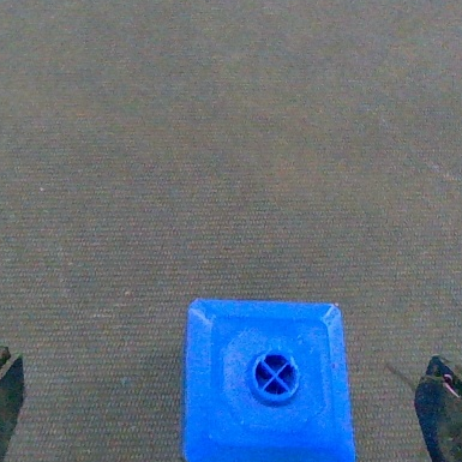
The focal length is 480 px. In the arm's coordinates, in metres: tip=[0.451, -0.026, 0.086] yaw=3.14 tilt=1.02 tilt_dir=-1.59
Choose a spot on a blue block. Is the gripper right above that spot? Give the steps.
Blue block: pixel (269, 385)
Going straight down, the gripper lands at: (215, 384)
Offset right in the picture ≈ 0.014 m
Offset up in the picture ≈ -0.001 m
Picture right, in the arm's axes = (cos(yaw), sin(yaw)) = (cos(3.14), sin(3.14)) = (-1.000, 0.002)
Picture up, in the arm's axes = (-sin(yaw), cos(yaw)) = (-0.002, -1.000)
Move = offset right · picture right + offset up · picture up = 0.014 · (-1.000, 0.002) + (-0.001) · (-0.002, -1.000) = (-0.014, 0.001) m
New position = tip + move = (0.451, -0.026) + (-0.014, 0.001) = (0.437, -0.025) m
Length of the move = √((-0.014)² + 0.001²) = 0.014 m
Lined up (within 0.02 m)? 0.014 < 0.02, so yes
